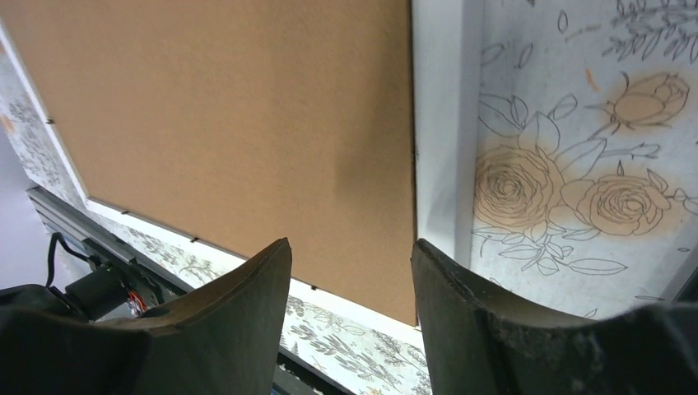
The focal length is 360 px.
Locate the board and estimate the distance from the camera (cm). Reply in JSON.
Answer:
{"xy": [222, 115], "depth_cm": 22.3}

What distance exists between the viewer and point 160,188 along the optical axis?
0.32 metres

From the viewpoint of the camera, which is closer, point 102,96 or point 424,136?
point 424,136

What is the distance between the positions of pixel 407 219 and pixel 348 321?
0.13m

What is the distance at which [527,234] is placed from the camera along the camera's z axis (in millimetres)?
163

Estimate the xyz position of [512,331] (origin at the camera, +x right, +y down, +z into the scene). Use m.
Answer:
(0.025, 0.020, 0.055)

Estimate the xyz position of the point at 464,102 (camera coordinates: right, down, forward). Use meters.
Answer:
(0.045, -0.040, 0.141)

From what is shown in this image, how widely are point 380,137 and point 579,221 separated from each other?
0.303 ft

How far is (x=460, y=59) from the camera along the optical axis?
0.433ft

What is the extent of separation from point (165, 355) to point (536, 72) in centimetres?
14.5

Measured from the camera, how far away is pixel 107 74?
0.919ft

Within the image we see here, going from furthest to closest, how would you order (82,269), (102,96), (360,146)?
(82,269), (102,96), (360,146)

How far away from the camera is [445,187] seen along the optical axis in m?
0.16

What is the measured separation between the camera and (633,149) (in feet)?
0.42

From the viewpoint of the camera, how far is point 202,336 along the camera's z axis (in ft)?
0.21

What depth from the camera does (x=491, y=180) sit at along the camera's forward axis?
16.1cm

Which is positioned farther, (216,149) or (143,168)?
(143,168)

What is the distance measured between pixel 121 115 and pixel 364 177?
23.9 cm
